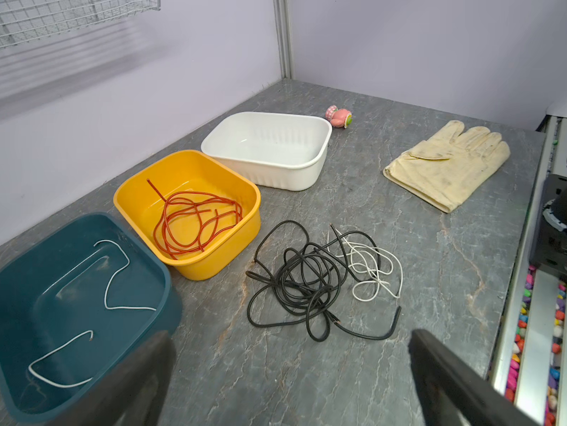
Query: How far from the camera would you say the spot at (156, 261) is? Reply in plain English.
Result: Measured from the camera, the spot at (156, 261) is 30.1 centimeters away.
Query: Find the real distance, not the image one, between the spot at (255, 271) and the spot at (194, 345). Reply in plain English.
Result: The estimated distance from the spot at (194, 345) to the spot at (255, 271) is 11.4 centimeters.
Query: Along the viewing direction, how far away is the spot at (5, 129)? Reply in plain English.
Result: Measured from the camera, the spot at (5, 129) is 43.3 centimeters away.
